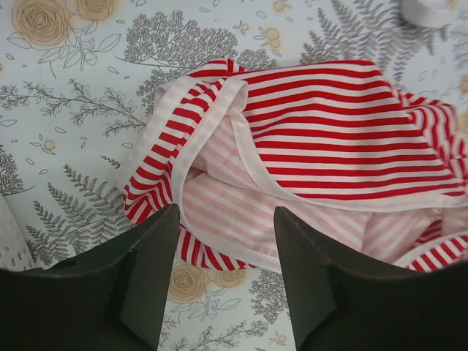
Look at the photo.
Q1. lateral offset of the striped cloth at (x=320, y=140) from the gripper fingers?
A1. Right by 0.068 m

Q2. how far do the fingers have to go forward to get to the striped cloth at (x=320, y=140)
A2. 0.072 m

